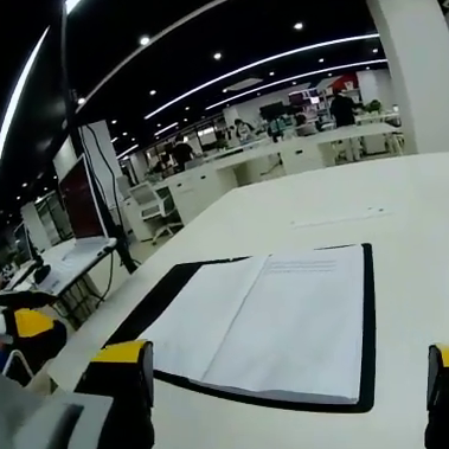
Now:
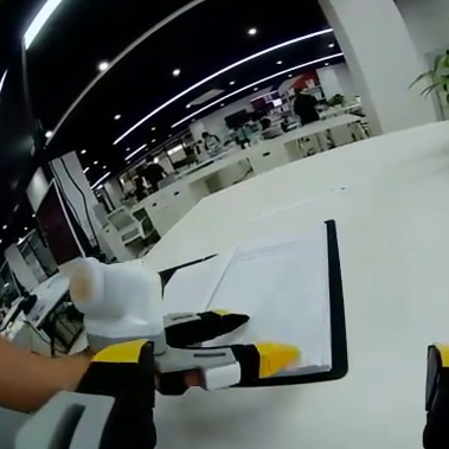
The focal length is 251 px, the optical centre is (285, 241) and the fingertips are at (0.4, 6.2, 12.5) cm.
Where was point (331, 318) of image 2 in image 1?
[362, 348]
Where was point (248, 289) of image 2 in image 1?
[279, 305]
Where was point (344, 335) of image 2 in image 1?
[373, 367]
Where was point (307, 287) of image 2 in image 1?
[341, 313]
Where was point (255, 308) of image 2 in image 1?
[285, 327]
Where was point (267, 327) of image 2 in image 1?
[296, 349]
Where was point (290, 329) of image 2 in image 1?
[320, 356]
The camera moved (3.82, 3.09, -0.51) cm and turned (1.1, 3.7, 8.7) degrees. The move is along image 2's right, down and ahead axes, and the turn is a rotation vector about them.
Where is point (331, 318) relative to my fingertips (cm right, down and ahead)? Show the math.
Same point in image 1: (362, 348)
Lens distortion: too large to triangulate
Estimated depth ≈ 26.5 cm
Right of the camera ≈ 5.1 cm
Down from the camera ≈ 8.5 cm
Offset = (right, down, depth) - fingertips = (5.1, 8.5, 26.5) - (0.4, 6.2, 12.5) = (4.7, 2.3, 14.0) cm
Between the fingers? no
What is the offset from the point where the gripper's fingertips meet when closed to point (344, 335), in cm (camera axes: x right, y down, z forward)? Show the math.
Same point in image 1: (373, 367)
Lens distortion: too large to triangulate
Estimated depth ≈ 23.7 cm
Right of the camera ≈ 6.0 cm
Down from the camera ≈ 9.6 cm
Offset = (right, down, depth) - fingertips = (6.0, 9.6, 23.7) - (0.4, 6.2, 12.5) = (5.6, 3.4, 11.2) cm
Between the fingers? no
